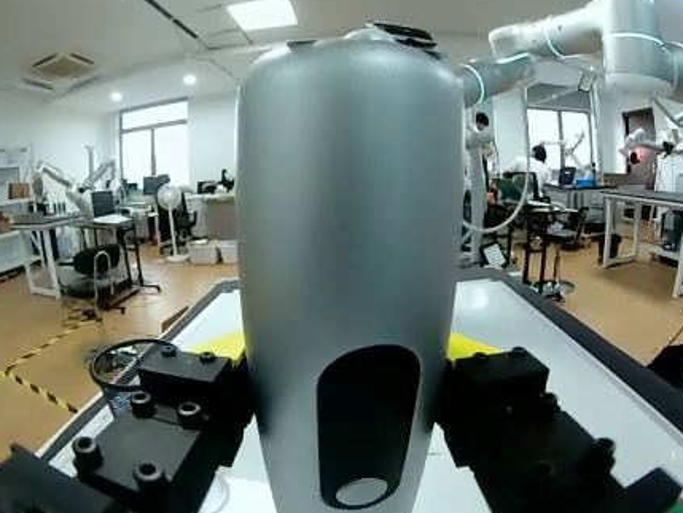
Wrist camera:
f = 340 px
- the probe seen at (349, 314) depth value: 71 mm
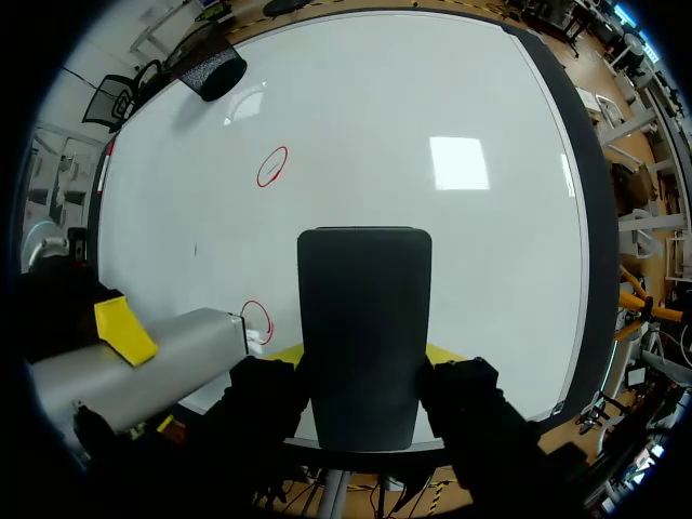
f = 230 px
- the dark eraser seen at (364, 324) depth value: 84 mm
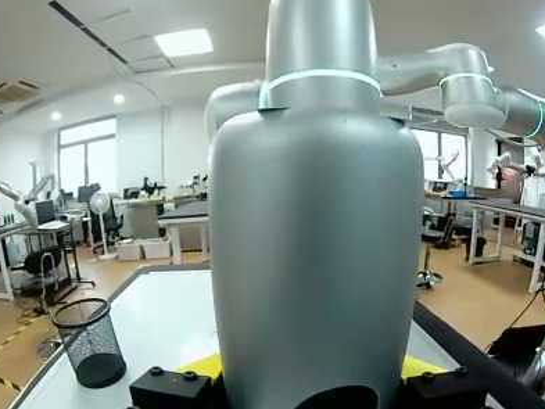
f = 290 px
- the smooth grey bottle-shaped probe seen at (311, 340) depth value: 62 mm
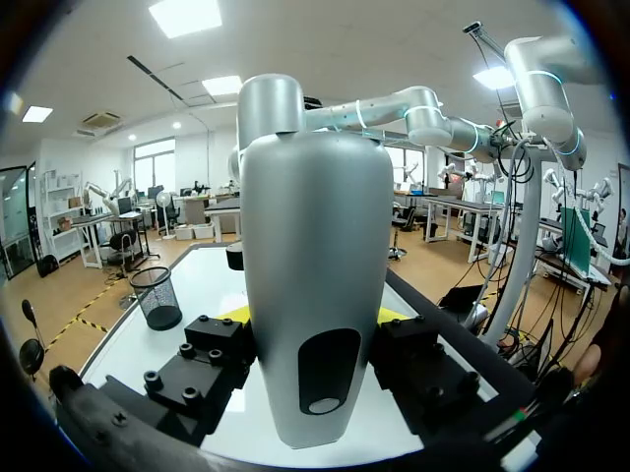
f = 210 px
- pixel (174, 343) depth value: 244 mm
